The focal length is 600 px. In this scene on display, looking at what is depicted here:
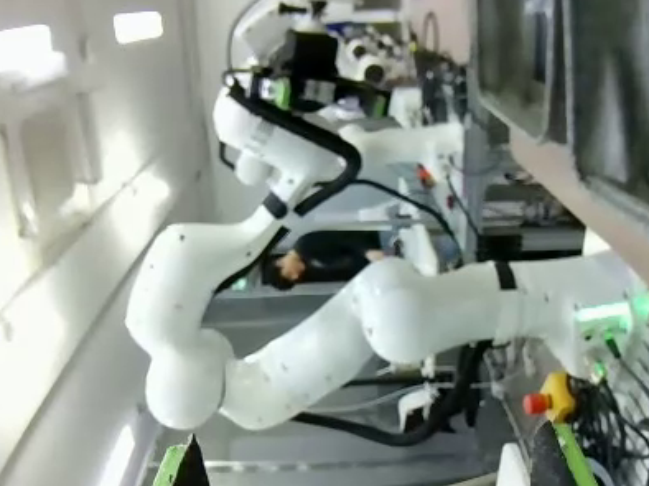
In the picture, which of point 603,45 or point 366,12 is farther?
point 366,12

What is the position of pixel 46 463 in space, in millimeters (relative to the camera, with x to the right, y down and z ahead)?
(-1307, 1009, 2485)

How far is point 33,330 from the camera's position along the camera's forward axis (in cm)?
253.6

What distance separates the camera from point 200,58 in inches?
229.13

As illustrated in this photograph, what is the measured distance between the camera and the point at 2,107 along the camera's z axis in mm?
2410

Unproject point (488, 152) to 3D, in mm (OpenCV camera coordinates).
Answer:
(493, -279, 1771)

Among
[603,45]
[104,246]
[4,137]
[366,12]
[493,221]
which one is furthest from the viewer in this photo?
[366,12]

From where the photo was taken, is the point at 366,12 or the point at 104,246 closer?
the point at 104,246

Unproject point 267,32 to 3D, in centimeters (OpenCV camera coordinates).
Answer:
(-6.5, -24.0, 65.8)

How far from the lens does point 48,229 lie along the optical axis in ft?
9.15

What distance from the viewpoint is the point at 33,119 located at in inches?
106.47

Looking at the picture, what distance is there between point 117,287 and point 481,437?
8.353ft

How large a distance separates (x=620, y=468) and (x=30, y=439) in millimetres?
2427

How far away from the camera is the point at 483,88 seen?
80.6 cm

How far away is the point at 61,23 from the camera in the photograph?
299.8 centimetres

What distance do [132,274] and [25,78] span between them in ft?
5.41

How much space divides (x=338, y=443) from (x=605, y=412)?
327.6cm

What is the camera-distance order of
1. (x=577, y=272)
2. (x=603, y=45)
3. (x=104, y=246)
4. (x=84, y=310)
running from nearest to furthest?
1. (x=603, y=45)
2. (x=577, y=272)
3. (x=84, y=310)
4. (x=104, y=246)

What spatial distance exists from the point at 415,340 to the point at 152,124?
13.457 feet

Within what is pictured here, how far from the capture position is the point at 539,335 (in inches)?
32.57

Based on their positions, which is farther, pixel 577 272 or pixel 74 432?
pixel 74 432

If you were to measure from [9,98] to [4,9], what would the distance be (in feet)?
1.43

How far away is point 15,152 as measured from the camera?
2.52 m
